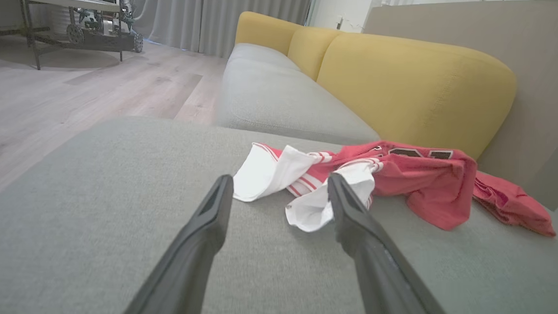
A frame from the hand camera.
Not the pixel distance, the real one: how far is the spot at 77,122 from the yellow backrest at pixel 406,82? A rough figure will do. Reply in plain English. I get 138 centimeters.
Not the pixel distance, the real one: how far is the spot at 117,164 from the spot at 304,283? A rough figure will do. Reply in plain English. I get 28 centimeters.
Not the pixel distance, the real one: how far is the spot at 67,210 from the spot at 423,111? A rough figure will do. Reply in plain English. I get 83 centimeters.
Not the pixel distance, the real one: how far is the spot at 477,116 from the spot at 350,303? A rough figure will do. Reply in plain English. I get 75 centimeters.
